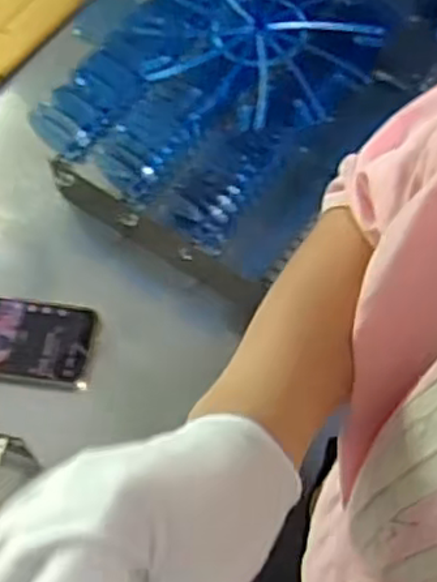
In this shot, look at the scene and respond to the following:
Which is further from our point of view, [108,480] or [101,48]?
[101,48]

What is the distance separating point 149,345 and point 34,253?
0.141 metres

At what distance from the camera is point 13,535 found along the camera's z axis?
0.943ft

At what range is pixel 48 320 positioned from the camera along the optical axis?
0.735m

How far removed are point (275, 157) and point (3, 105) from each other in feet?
0.951

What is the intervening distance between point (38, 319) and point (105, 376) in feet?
0.375

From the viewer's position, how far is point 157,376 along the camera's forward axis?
827mm

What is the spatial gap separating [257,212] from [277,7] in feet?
0.599

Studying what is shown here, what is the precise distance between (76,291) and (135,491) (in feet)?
1.773

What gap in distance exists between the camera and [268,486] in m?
0.328

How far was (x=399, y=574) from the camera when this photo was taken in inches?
14.76

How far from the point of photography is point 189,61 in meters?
0.749

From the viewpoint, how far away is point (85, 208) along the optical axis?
78.0cm

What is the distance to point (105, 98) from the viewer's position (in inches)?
29.25

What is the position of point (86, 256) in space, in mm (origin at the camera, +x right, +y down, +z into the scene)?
(-126, -33, 797)

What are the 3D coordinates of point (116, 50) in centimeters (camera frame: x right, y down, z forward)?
(-9.2, -21.6, 75.9)

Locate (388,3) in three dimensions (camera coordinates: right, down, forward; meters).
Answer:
(0.164, -0.278, 0.826)

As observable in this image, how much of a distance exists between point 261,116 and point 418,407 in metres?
0.397

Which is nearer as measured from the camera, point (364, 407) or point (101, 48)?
point (364, 407)

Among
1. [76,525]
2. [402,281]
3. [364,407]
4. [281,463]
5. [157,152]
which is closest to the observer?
[76,525]

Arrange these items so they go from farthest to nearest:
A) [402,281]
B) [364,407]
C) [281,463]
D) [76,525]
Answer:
[364,407] > [402,281] > [281,463] > [76,525]

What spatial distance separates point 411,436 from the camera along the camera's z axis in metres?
0.372
